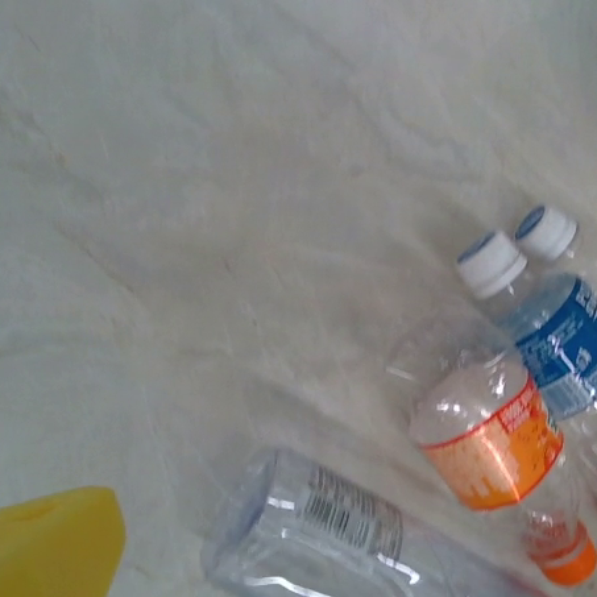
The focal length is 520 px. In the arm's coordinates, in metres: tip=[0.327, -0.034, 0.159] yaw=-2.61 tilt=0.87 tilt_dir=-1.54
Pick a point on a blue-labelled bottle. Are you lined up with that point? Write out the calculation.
Blue-labelled bottle: pixel (568, 345)
Where the gripper would land, going straight down: (210, 490)
Offset right in the image ≈ 0.141 m
Offset up in the image ≈ 0.061 m
Image right, in the arm's axes = (cos(yaw), sin(yaw)) = (cos(-2.61), sin(-2.61)) = (-0.862, -0.507)
Image up, in the arm's axes = (-sin(yaw), cos(yaw)) = (0.507, -0.862)
Move = offset right * image right + offset up * image up = 0.141 * (-0.862, -0.507) + 0.061 * (0.507, -0.862) = (-0.091, -0.124) m
New position = tip + move = (0.327, -0.034) + (-0.091, -0.124) = (0.236, -0.158) m
Length of the move = sqrt((-0.091)^2 + (-0.124)^2) = 0.154 m
Lined up (within 0.02 m)? 0.154 >= 0.02, so no
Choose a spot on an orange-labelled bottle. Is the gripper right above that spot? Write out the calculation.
Orange-labelled bottle: pixel (489, 442)
Where the gripper would land, going straight down: (210, 490)
Offset right in the image ≈ 0.100 m
Offset up in the image ≈ 0.018 m
Image right, in the arm's axes = (cos(yaw), sin(yaw)) = (cos(-2.61), sin(-2.61)) = (-0.862, -0.507)
Image up, in the arm's axes = (-sin(yaw), cos(yaw)) = (0.507, -0.862)
Move = offset right * image right + offset up * image up = 0.100 * (-0.862, -0.507) + 0.018 * (0.507, -0.862) = (-0.077, -0.066) m
New position = tip + move = (0.327, -0.034) + (-0.077, -0.066) = (0.250, -0.100) m
Length of the move = sqrt((-0.077)^2 + (-0.066)^2) = 0.101 m
Lined up (within 0.02 m)? 0.101 >= 0.02, so no
